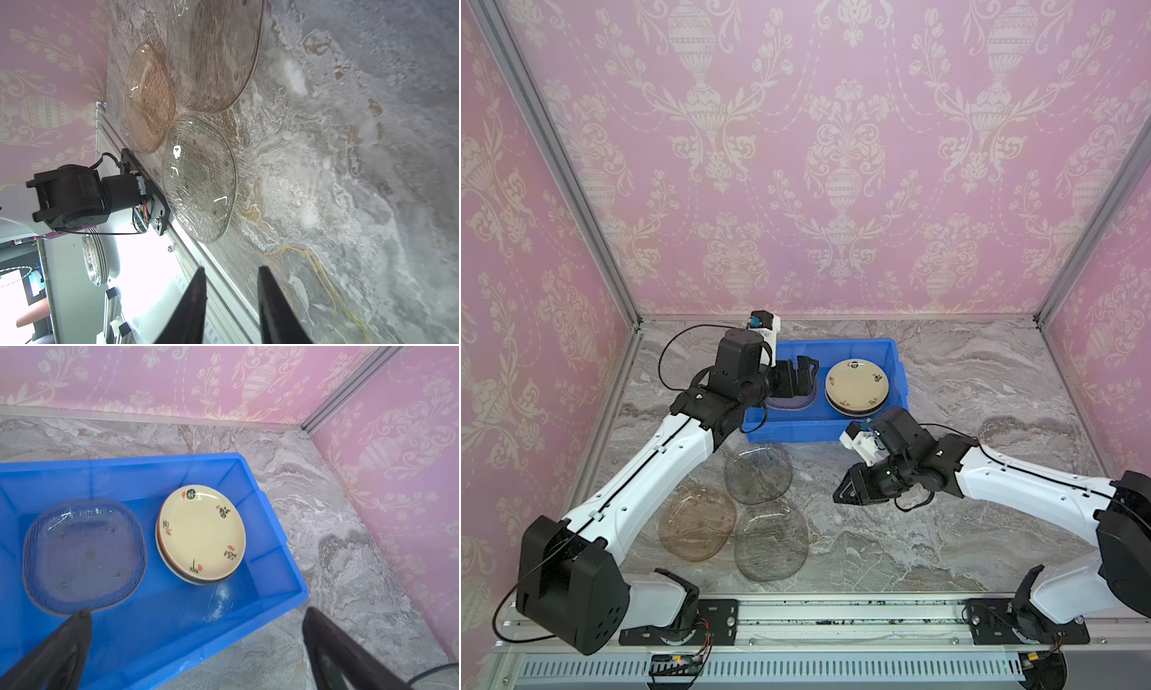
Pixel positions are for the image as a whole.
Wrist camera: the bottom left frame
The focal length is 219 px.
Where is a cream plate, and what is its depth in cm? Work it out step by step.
Location: (204, 528)
Edge pixels: (200, 485), (200, 585)
Size in the image = 585 - 485 = 100 px
Physical size: about 15.7 cm
Depth = focal length * physical size / size in the image = 219 * 15.7 / 100 = 34.4 cm
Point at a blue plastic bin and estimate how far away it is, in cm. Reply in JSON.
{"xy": [107, 463], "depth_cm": 28.5}
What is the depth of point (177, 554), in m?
0.324
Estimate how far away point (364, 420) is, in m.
0.651
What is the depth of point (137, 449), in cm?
43.9
